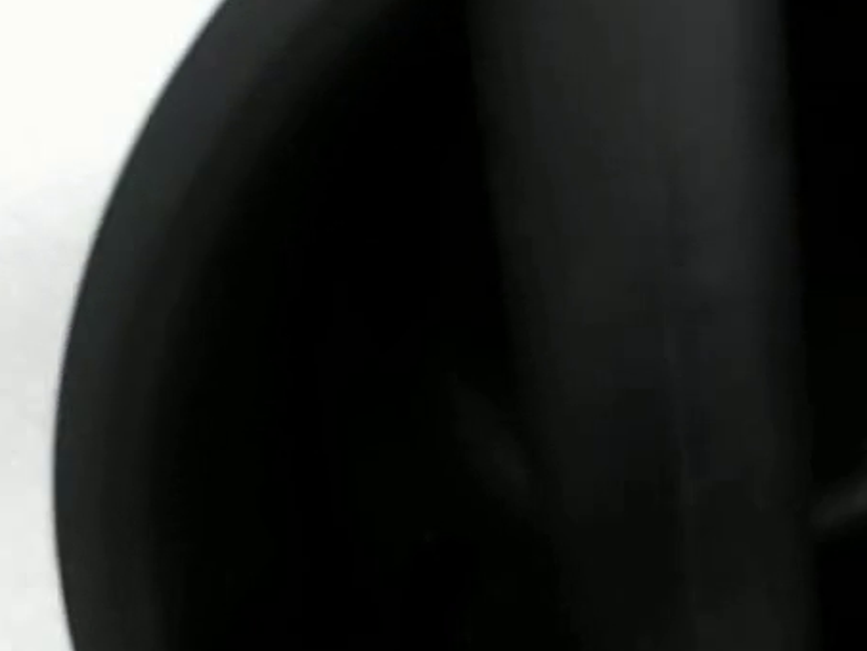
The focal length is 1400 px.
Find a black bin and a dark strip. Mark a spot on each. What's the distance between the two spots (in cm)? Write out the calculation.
Black bin: pixel (134, 322), depth ≈ 13.4 cm
Dark strip: pixel (651, 223), depth ≈ 11.6 cm
Gap in the image plane ≈ 4.9 cm
Depth gap = 13.4 - 11.6 = 1.8 cm
Distance = sqrt(gap in the image plane^2 + depth gap^2) = sqrt(4.9^2 + 1.8^2) = 5.2 cm
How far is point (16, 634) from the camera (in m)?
0.29
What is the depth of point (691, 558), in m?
0.13
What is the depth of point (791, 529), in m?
0.13
